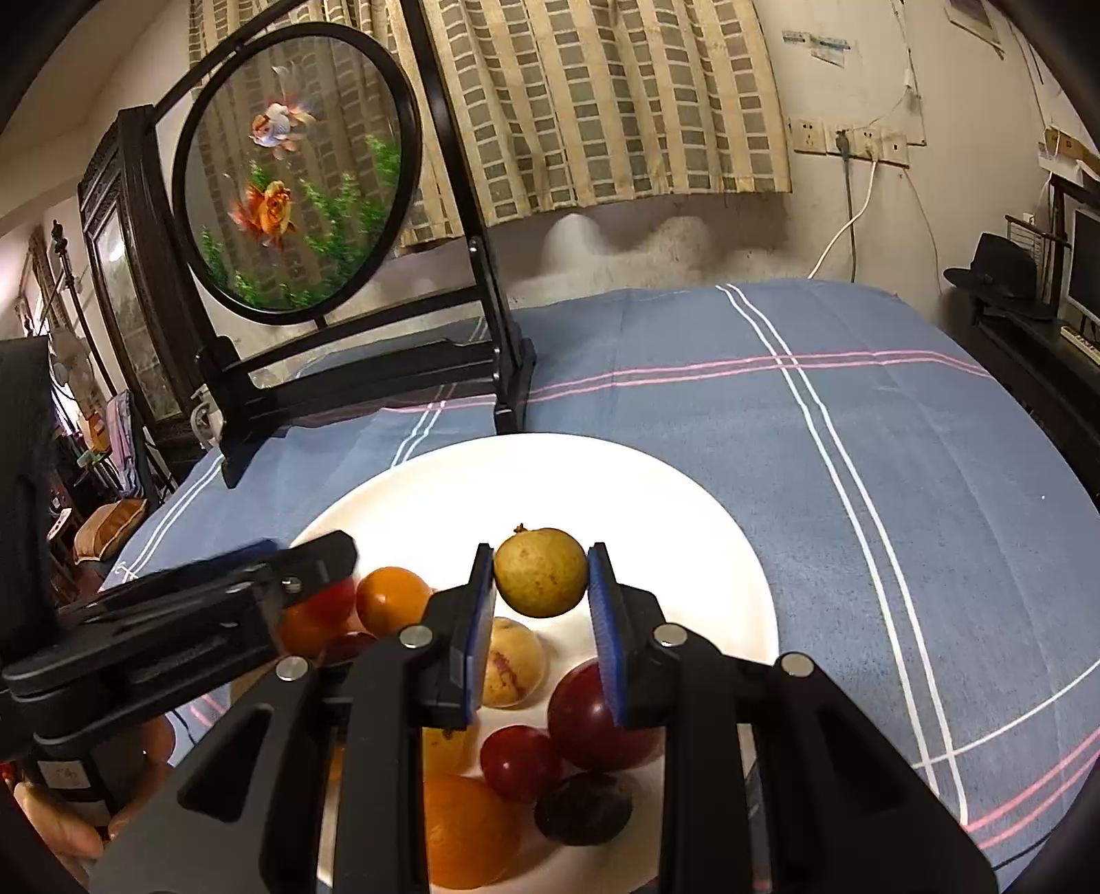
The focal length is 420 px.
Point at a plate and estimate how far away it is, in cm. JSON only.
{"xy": [619, 496], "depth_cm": 21.5}
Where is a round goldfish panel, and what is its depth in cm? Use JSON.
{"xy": [296, 172], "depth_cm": 25.8}
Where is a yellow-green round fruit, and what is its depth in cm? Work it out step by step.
Pixel: (540, 572)
Endpoints: (535, 617), (546, 527)
Span in pixels = sqrt((546 - 535)^2 + (617 - 527)^2) = 91 px
Physical span: about 2.5 cm
Distance = focal length * physical span / span in pixels = 420 * 2.5 / 91 = 11.5 cm
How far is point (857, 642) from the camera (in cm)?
12.7
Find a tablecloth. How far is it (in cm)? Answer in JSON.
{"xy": [859, 427], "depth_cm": 21.5}
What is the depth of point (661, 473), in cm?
20.6
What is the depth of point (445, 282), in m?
0.98
